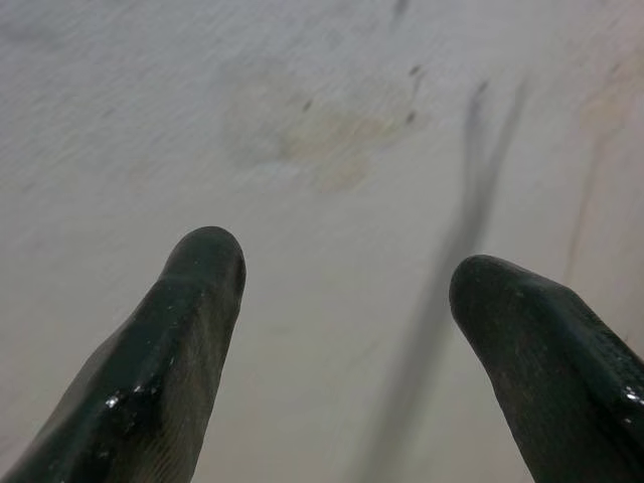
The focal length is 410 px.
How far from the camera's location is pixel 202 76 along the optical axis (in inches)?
7.96

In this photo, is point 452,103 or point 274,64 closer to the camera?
point 274,64

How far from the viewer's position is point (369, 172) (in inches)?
10.57

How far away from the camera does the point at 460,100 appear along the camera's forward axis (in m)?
0.27

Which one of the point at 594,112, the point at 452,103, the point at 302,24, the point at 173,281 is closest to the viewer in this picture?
the point at 173,281

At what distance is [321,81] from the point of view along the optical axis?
9.01 inches

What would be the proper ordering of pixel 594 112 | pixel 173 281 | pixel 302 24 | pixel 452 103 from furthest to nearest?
pixel 594 112 > pixel 452 103 > pixel 302 24 > pixel 173 281

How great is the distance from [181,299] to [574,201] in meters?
0.40

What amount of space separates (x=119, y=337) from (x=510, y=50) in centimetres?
29.5

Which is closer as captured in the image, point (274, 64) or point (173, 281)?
point (173, 281)

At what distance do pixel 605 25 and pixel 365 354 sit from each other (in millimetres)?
307

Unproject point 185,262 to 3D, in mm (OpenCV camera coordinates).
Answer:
(-28, 5, 82)

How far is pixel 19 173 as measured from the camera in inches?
7.32

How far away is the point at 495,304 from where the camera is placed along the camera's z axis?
8.7 centimetres

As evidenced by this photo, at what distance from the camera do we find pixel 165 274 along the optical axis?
79mm

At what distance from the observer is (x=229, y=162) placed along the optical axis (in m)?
0.23

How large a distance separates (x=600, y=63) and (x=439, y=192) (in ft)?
0.53

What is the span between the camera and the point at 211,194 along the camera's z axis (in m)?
0.23

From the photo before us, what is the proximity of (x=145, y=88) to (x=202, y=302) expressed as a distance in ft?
0.53

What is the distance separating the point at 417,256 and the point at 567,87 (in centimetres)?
17.0

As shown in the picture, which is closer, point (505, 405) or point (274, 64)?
point (505, 405)

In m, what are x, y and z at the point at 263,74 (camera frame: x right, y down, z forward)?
(-0.033, -0.085, 0.214)

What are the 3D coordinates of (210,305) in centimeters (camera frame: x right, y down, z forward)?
(-2.1, 1.2, 7.5)
